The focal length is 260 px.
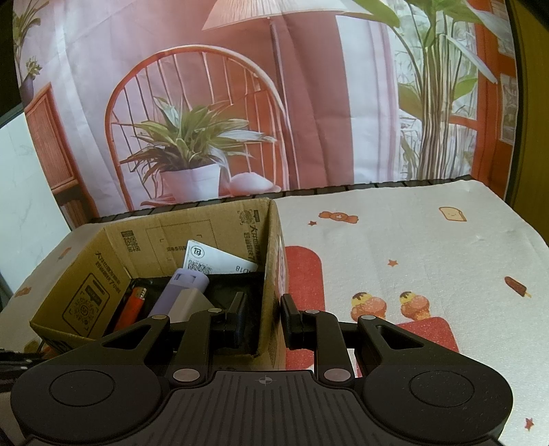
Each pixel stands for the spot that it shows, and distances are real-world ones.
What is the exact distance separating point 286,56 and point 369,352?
0.453m

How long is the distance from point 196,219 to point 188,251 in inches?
1.62

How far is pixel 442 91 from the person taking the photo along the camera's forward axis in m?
0.341

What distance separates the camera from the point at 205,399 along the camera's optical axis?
0.156 ft

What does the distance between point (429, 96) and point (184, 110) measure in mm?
475

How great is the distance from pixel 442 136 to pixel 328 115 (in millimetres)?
246

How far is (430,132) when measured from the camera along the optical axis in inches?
15.79

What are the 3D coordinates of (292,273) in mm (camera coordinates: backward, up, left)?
(-302, -41, -27)

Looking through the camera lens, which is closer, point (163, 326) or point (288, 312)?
point (163, 326)

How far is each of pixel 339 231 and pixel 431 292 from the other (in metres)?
0.163

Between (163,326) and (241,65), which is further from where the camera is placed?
(241,65)

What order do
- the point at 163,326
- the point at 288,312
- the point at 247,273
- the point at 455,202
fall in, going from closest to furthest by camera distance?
1. the point at 163,326
2. the point at 288,312
3. the point at 247,273
4. the point at 455,202

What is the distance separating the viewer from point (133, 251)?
273 mm

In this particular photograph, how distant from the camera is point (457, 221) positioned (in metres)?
0.320

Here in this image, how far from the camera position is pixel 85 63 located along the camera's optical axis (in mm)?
361

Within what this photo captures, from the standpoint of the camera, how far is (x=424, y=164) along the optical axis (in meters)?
0.449

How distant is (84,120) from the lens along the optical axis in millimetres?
450

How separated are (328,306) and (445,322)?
0.408 feet

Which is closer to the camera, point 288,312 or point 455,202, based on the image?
point 288,312

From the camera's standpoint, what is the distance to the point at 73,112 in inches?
17.18

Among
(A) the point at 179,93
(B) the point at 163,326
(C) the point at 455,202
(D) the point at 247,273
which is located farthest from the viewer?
(A) the point at 179,93

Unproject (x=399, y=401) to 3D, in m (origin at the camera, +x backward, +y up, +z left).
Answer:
(-0.043, -0.036, -0.029)

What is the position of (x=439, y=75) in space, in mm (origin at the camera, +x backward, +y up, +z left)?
(-322, 304, -316)
